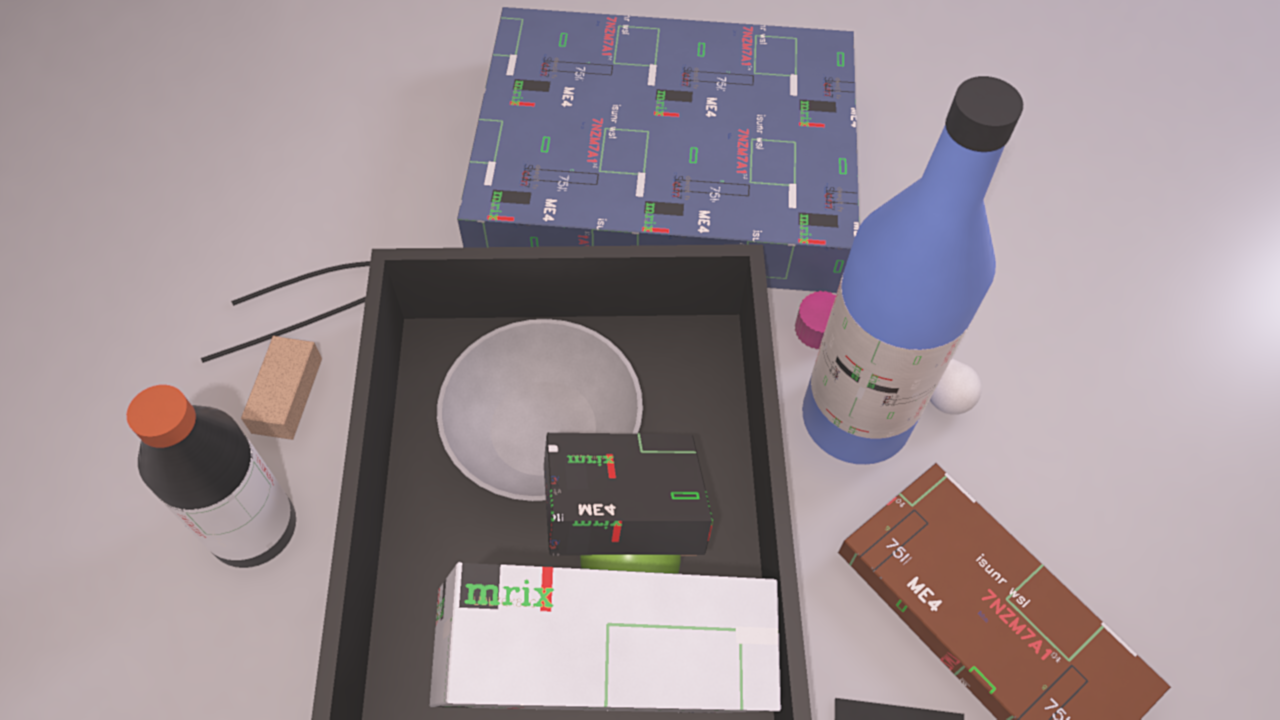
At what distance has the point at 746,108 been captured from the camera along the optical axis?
78.9cm

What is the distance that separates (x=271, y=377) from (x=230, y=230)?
156 mm

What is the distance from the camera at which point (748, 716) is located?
0.618 m

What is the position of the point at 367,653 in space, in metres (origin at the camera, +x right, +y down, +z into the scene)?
(-0.163, 0.176, 0.629)

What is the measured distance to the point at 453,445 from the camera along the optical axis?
2.201 feet

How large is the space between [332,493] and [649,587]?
27.2 cm

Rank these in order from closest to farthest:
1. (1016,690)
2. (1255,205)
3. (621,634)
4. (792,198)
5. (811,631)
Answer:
(621,634) → (1016,690) → (811,631) → (792,198) → (1255,205)

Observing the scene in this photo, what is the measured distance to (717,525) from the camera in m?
0.678

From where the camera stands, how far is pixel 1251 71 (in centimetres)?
89.6

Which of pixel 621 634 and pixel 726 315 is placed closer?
pixel 621 634

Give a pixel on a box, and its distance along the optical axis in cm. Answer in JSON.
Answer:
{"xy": [996, 610], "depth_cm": 63.1}

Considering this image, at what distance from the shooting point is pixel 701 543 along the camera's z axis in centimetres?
59.0

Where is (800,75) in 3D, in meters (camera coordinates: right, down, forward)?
(0.123, -0.219, 0.807)

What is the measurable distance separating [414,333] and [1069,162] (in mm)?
532

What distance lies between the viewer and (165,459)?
55.0 centimetres

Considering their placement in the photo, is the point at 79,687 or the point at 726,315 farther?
the point at 726,315

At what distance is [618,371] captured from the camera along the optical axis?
27.70 inches

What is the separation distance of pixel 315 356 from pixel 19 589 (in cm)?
22.9
